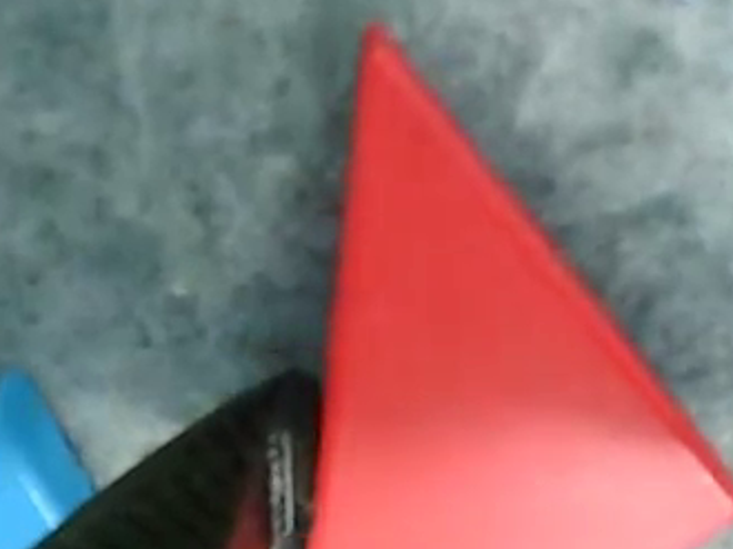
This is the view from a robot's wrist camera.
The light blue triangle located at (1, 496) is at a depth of 0.11 m.
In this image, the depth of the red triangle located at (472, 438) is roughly 0.11 m.
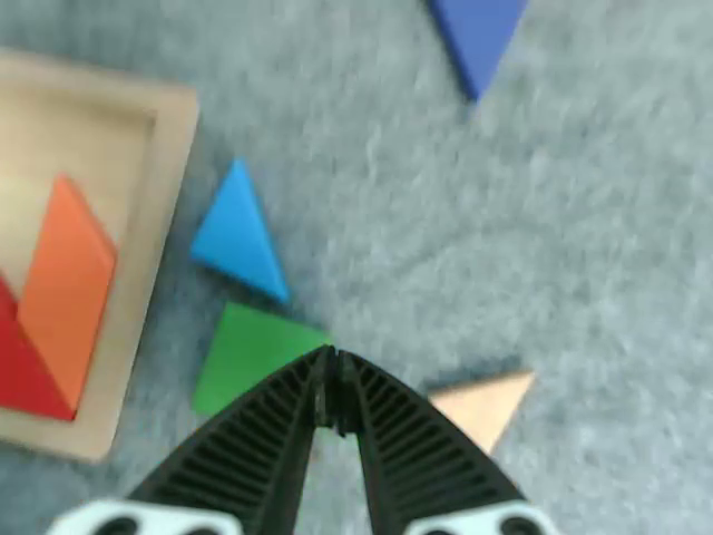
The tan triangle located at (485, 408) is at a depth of 0.15 m.
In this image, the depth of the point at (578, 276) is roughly 0.17 m.
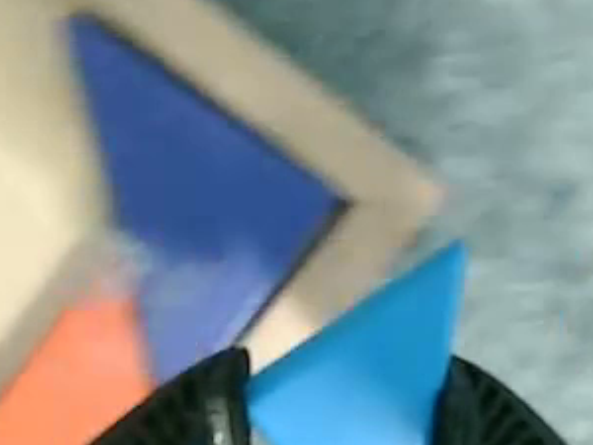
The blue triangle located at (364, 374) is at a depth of 0.11 m.
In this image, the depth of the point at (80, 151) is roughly 0.14 m.
